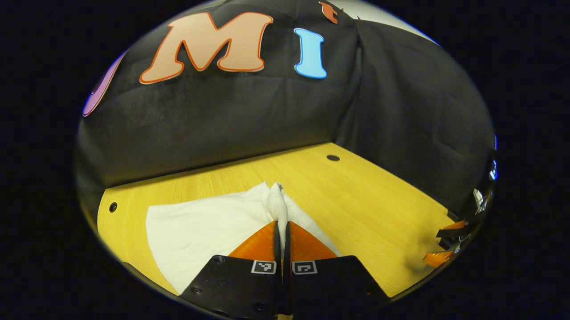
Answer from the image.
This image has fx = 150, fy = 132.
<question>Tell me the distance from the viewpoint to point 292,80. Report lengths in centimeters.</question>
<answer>Roughly 39.7 cm from the viewpoint.</answer>
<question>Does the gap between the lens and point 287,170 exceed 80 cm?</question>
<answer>No</answer>
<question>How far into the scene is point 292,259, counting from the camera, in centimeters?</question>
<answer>The camera is 7.5 cm from point 292,259.</answer>
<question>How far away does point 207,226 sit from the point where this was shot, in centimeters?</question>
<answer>Roughly 19.6 cm from the viewpoint.</answer>
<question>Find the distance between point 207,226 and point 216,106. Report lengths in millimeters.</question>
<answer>Estimated: 322 mm.</answer>
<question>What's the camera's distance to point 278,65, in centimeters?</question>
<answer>Around 34.1 cm.</answer>
